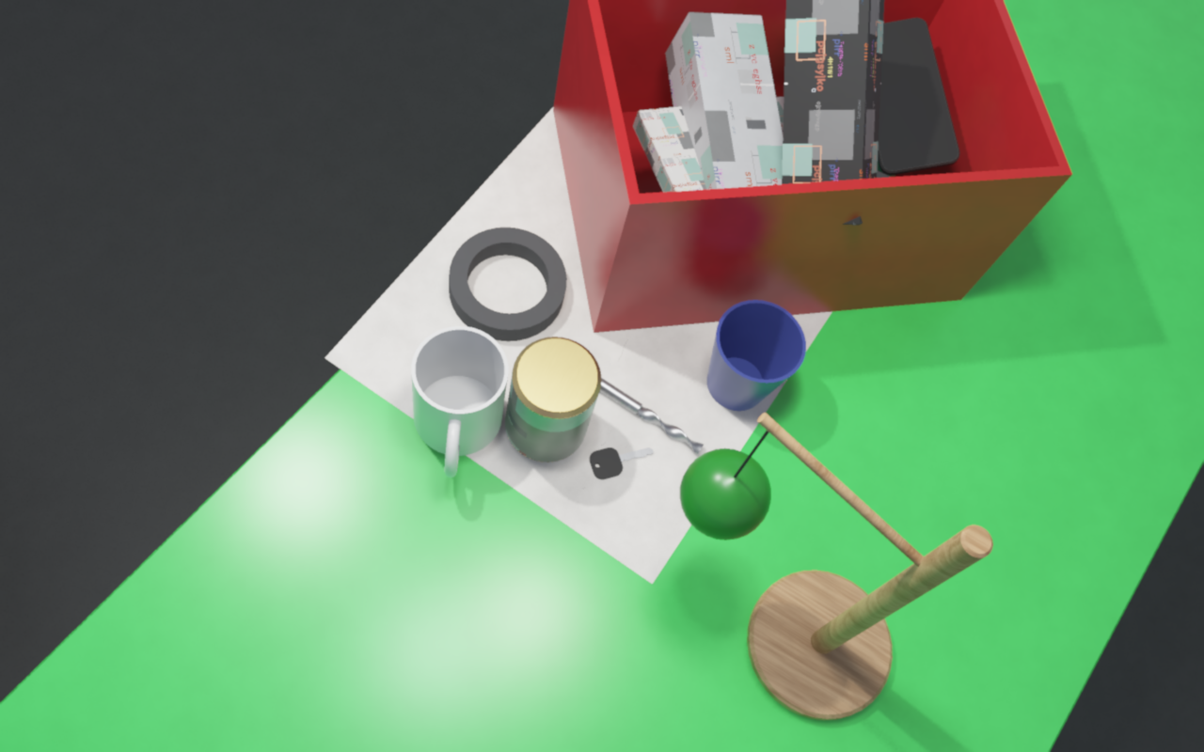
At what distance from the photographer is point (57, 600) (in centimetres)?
177.9

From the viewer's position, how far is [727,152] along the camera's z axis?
0.97 meters

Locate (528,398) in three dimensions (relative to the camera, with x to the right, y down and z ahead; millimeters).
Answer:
(-60, 18, 902)

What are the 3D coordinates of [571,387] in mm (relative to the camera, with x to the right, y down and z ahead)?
(-25, 10, 911)

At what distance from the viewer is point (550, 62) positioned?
236.4 centimetres

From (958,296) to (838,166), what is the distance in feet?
0.86

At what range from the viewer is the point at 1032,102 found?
3.164 feet

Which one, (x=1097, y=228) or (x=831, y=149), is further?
(x=1097, y=228)

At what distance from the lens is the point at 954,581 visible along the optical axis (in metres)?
1.00

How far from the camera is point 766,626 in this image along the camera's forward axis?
94.9cm

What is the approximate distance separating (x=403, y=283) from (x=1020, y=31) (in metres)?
0.78

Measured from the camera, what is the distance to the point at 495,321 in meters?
1.02

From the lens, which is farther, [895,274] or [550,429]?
[895,274]

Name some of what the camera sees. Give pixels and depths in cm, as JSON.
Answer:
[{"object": "can", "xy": [551, 398], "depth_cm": 90.5}]

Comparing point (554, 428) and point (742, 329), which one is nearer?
point (554, 428)

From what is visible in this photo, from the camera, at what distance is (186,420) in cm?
193.1

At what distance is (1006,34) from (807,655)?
572 mm

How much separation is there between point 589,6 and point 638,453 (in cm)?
39.0
